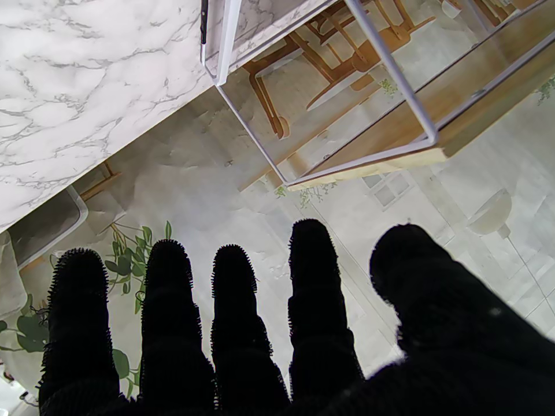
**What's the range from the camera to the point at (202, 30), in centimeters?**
Its depth is about 29.6 cm.

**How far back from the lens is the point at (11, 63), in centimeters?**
It's about 17.4 cm away.

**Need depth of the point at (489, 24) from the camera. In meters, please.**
Roughly 0.847 m.

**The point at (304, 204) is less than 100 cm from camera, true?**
Yes

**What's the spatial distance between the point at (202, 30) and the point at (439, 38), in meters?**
About 0.740 m.

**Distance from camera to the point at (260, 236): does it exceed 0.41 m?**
Yes

